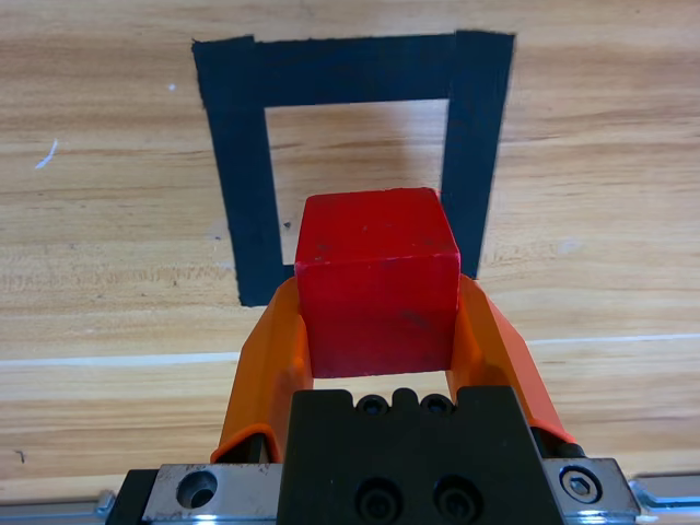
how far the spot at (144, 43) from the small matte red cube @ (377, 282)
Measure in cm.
10.6
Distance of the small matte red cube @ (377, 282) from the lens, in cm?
11.2
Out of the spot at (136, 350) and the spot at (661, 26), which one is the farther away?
spot at (136, 350)
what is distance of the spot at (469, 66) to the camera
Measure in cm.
14.0
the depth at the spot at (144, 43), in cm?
13.4
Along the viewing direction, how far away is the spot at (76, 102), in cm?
14.2
